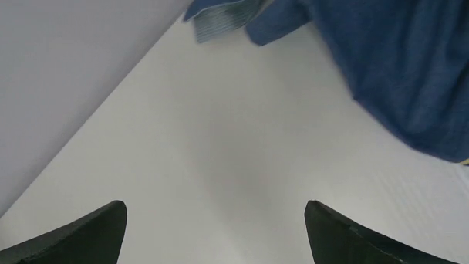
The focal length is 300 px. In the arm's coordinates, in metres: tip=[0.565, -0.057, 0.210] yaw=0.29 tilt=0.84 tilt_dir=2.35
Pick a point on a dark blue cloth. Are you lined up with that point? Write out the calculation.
Dark blue cloth: at (394, 31)
Going straight down, the gripper lands at: (299, 158)
Offset right in the image ≈ 0.076 m
Offset up in the image ≈ 0.115 m
Image right, in the arm's axes = (cos(yaw), sin(yaw)) = (cos(0.29), sin(0.29)) = (0.958, 0.286)
Image up, in the arm's axes = (-sin(yaw), cos(yaw)) = (-0.286, 0.958)
Move = offset right × image right + offset up × image up = 0.076 × (0.958, 0.286) + 0.115 × (-0.286, 0.958) = (0.040, 0.132) m
New position = tip + move = (0.565, -0.057) + (0.040, 0.132) = (0.605, 0.075) m
Length of the move = √(0.040² + 0.132²) = 0.138 m
Lined up (within 0.02 m)? 0.138 ≥ 0.02, so no
